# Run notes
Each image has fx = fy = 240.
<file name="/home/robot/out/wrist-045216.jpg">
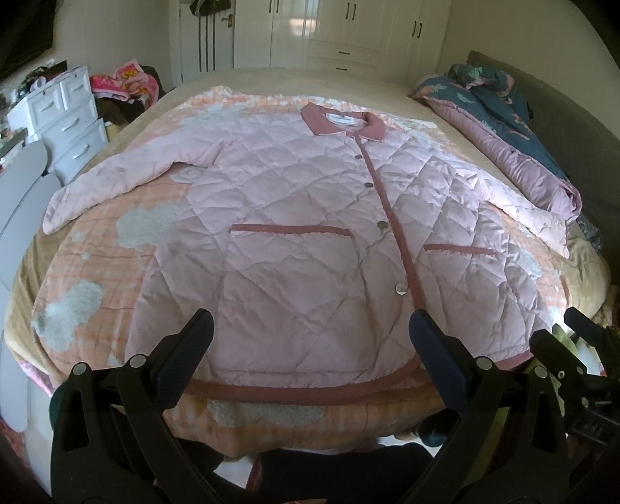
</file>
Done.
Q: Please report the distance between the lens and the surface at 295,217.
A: 0.301 meters
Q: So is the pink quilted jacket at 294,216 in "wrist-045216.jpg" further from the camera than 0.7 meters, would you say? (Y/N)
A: N
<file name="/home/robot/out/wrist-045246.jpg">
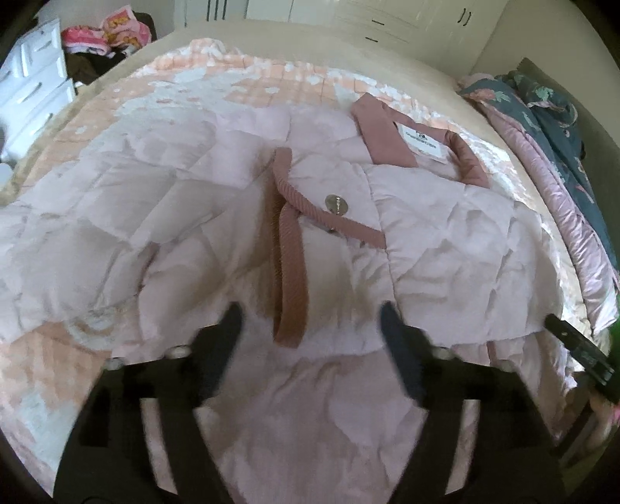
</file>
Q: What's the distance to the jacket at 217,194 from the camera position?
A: 0.162 meters
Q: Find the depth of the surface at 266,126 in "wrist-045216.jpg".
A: 0.489 meters
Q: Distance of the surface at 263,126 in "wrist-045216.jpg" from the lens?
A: 0.488 meters
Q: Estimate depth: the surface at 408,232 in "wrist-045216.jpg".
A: 0.315 meters
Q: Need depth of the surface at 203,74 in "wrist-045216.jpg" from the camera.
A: 1.152 meters
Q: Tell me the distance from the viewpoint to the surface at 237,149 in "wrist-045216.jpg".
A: 0.409 meters
